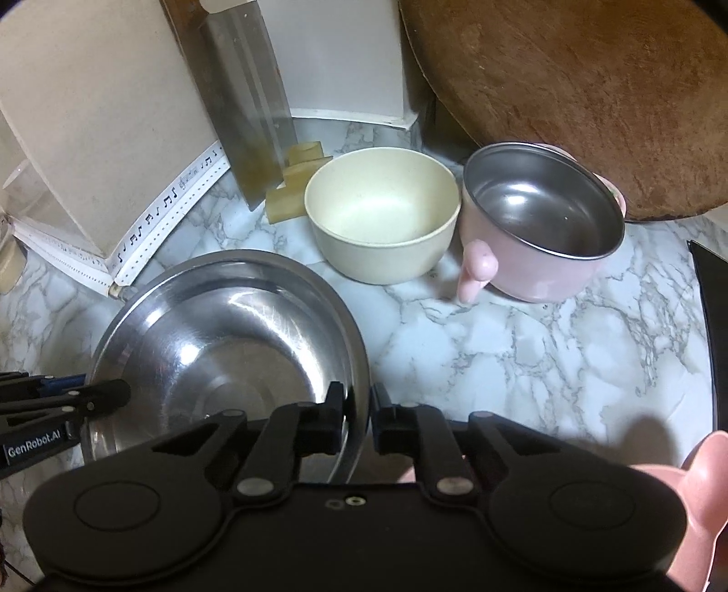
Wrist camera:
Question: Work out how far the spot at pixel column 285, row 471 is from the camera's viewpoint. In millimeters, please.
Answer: 62 mm

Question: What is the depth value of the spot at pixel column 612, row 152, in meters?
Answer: 0.215 m

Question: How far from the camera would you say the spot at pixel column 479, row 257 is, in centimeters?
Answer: 16.5 cm

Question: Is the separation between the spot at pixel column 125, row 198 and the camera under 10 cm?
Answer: no

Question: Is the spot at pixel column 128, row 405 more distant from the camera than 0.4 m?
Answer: no

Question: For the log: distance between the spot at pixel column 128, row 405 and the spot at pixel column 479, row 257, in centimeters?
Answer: 22.2 cm

